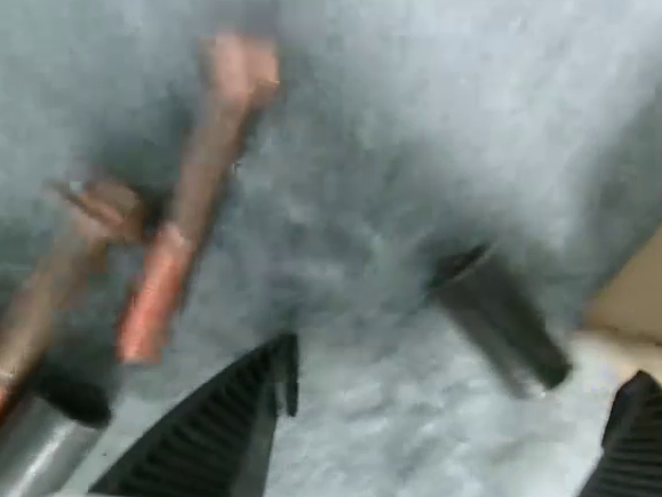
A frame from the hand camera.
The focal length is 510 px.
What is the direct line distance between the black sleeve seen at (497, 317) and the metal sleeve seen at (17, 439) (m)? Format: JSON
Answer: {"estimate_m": 0.103}
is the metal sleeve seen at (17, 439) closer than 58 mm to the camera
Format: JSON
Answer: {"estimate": false}
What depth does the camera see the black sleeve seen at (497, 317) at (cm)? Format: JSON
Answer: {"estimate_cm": 11.6}
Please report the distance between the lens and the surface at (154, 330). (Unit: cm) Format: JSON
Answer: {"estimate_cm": 11.5}
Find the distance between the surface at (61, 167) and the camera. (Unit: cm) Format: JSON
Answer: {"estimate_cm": 11.5}
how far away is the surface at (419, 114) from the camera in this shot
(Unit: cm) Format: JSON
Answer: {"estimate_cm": 12.7}
